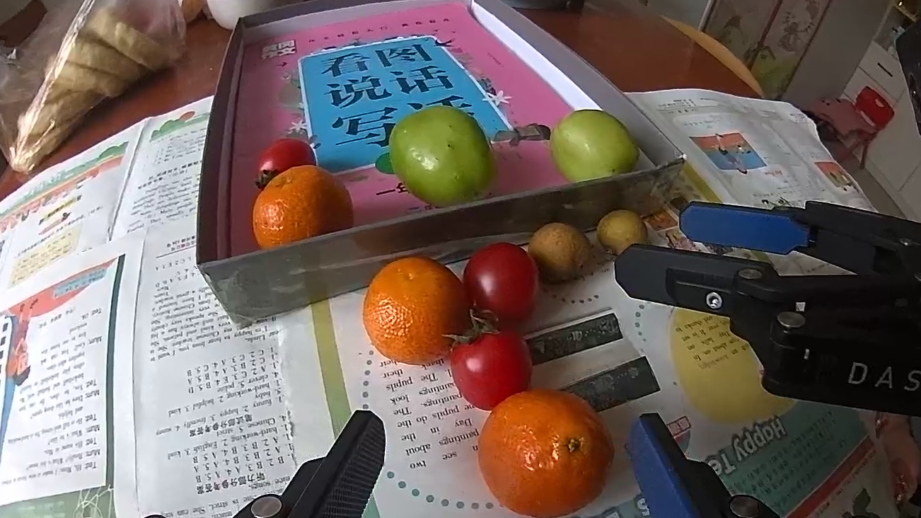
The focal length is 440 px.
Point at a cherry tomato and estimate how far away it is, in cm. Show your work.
Location: (502, 276)
Edges: (465, 269), (537, 293)
Apparent size = √((537 - 465)² + (293 - 269)²) = 76 px
Physical size ≈ 2.9 cm
Depth = focal length × physical size / apparent size = 440 × 2.9 / 76 = 16.8 cm
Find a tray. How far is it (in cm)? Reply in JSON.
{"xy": [298, 68], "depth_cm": 26.7}
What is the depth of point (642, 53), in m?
0.394
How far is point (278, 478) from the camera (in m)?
0.131
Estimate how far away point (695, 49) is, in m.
0.454
